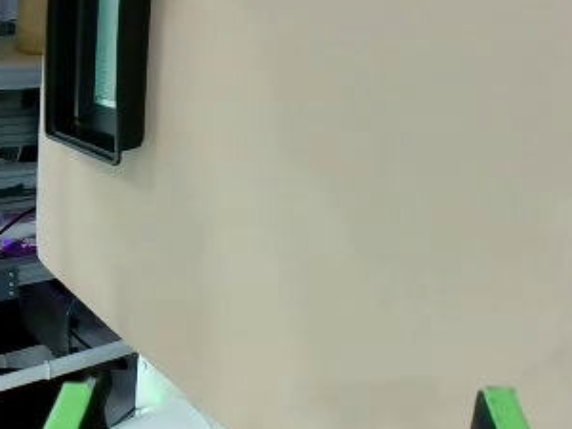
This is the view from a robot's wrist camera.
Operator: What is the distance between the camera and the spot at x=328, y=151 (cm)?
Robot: 39.2
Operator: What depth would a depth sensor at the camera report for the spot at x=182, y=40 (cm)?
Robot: 47.7
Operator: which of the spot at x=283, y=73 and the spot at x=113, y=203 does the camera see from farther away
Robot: spot at x=113, y=203
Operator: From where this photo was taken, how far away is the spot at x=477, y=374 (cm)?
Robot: 33.7
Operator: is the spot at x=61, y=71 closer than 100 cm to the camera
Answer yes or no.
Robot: yes
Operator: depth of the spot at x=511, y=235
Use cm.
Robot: 31.4
